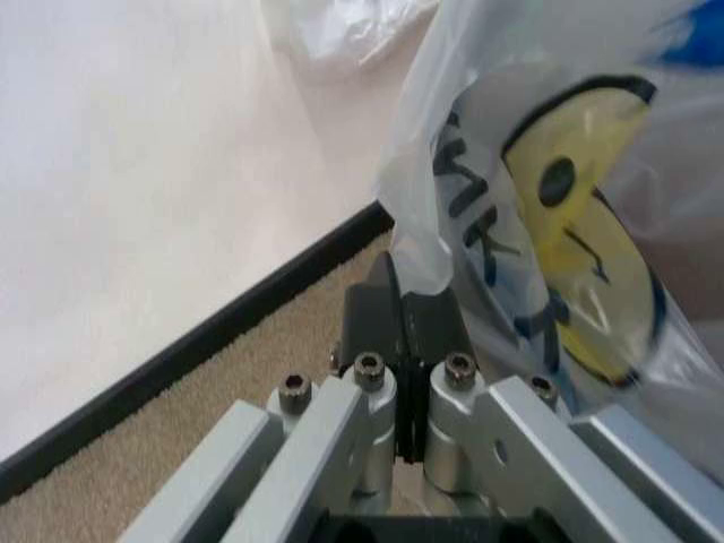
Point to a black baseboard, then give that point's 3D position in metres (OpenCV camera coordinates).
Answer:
(226, 328), at (-0.176, 0.054, 0.488)

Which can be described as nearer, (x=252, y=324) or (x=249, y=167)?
(x=249, y=167)

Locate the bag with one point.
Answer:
(543, 226)

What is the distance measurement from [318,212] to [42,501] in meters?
0.436

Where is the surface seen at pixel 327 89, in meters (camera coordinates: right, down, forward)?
(-0.034, -0.146, 0.388)

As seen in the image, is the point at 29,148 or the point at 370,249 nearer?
the point at 29,148

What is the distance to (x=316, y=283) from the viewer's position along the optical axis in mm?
526

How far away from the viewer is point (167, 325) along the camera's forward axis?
1.467ft

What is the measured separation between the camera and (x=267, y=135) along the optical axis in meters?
0.381

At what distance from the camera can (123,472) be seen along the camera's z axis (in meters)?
0.450

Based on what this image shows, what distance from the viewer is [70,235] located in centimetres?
33.9

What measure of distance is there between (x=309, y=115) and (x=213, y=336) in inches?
9.93

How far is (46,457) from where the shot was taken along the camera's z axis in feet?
1.500

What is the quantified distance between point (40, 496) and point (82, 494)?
6.1cm

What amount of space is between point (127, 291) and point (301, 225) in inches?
7.92

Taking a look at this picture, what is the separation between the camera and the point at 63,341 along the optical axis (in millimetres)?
393

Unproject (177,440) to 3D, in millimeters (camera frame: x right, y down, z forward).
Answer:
(-229, 156, 459)

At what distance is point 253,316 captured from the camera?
500 millimetres
